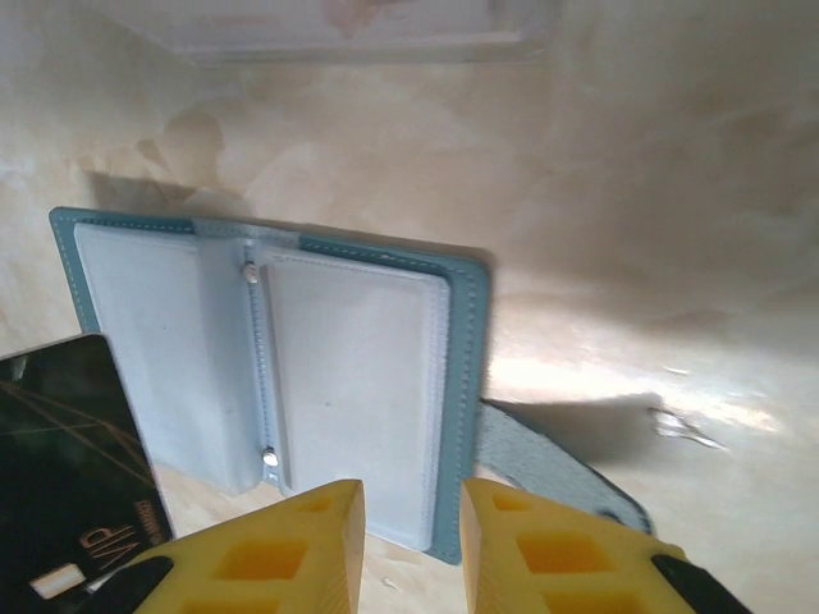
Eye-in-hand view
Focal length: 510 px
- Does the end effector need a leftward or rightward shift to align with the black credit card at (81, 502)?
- left
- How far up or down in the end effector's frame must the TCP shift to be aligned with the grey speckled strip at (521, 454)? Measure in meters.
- down: 0.022 meters
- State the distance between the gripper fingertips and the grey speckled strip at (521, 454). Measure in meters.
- 0.053 meters
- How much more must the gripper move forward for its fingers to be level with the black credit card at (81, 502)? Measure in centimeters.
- 1.8 centimeters
